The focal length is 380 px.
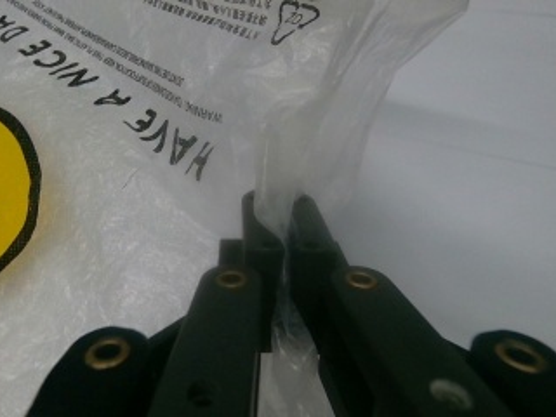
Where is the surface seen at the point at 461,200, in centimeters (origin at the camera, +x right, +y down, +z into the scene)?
(6.3, -0.3, 13.7)

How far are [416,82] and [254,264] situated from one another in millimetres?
130

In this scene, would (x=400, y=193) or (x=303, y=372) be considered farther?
(x=400, y=193)

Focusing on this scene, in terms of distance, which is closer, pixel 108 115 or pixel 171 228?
pixel 171 228

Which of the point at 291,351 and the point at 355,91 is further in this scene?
the point at 355,91

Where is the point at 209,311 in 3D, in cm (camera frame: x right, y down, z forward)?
(-1.1, 1.7, 6.2)

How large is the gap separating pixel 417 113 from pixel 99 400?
0.151 meters

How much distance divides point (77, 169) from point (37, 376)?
0.076m

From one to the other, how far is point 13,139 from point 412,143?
0.171 meters

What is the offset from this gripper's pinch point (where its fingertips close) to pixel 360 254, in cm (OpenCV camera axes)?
(2.8, 0.8, 1.2)

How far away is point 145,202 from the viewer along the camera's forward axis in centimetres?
12.7

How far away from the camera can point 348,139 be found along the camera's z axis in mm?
135

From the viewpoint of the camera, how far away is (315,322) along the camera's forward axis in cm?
7.9

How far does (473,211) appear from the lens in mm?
135

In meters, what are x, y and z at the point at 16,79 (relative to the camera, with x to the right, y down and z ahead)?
(-0.133, -0.066, 0.180)

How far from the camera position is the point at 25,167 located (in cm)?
14.9

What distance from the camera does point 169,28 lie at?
0.184 meters

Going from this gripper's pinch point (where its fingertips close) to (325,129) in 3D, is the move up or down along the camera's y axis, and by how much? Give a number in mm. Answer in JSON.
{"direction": "up", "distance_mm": 33}

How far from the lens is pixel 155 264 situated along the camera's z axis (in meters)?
0.109

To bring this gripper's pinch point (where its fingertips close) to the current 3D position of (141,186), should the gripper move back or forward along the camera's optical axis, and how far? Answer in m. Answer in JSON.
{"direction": "forward", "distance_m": 0.020}

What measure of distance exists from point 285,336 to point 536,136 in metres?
0.130

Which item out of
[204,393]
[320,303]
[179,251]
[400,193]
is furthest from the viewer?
[400,193]

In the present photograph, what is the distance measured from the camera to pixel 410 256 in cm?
12.6

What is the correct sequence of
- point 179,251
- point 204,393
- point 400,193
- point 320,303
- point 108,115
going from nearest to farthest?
point 204,393 < point 320,303 < point 179,251 < point 400,193 < point 108,115

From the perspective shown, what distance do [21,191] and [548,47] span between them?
0.235 metres

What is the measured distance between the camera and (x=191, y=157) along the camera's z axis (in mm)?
141

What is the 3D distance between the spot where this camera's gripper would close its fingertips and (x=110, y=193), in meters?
0.062
